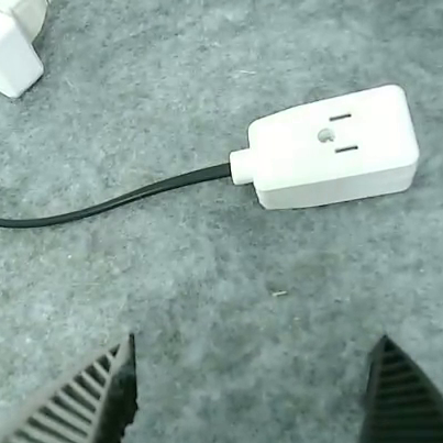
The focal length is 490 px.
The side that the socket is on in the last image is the right.
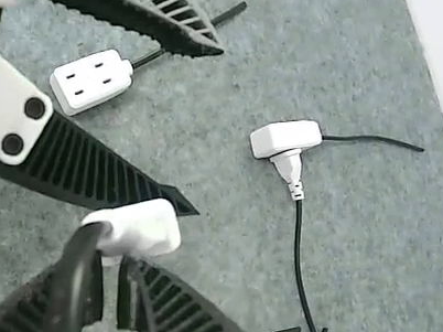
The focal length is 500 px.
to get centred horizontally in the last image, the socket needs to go right.
